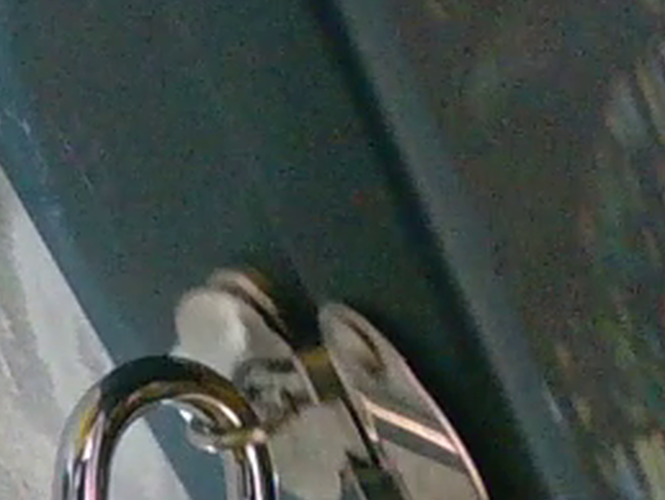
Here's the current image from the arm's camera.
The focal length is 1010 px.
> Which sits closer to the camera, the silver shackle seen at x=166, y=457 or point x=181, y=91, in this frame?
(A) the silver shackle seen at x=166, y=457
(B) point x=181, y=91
B
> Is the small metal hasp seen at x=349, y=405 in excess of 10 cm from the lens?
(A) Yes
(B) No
B
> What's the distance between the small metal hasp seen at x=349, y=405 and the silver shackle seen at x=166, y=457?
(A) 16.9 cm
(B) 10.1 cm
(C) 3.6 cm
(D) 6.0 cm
D
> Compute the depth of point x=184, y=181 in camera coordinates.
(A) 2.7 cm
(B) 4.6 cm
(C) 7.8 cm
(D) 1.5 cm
C
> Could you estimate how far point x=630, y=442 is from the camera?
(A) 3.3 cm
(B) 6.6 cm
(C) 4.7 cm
B
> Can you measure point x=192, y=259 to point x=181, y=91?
1.8 cm.
